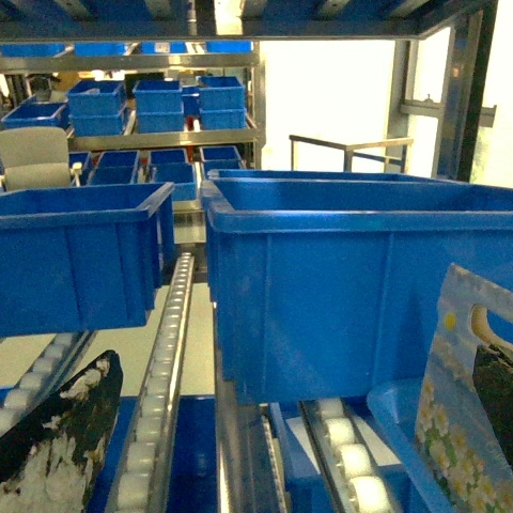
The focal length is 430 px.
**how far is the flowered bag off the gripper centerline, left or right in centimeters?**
right 11.6

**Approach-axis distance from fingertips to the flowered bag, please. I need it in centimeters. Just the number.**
10.1

